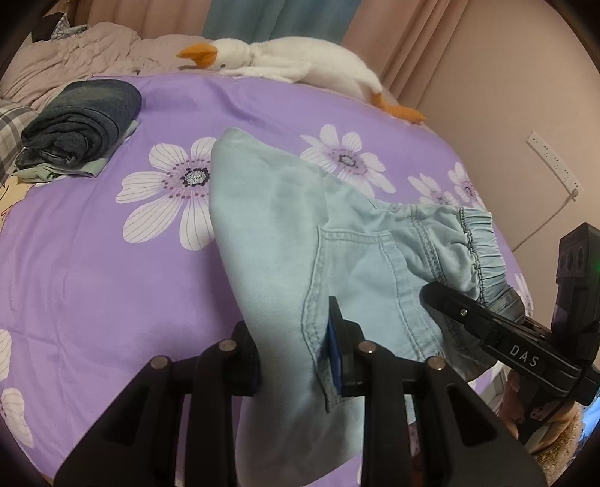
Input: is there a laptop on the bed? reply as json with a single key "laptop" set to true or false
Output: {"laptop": false}
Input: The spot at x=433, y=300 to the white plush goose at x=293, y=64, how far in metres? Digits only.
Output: 0.732
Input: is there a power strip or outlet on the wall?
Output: yes, on the right
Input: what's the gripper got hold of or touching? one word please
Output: pants
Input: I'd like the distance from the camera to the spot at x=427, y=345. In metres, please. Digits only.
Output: 0.134
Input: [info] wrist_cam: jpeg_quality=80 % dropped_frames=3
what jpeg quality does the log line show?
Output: 80 %
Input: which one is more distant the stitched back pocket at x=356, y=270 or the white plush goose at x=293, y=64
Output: white plush goose
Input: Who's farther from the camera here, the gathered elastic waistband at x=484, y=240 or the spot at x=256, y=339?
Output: gathered elastic waistband at x=484, y=240
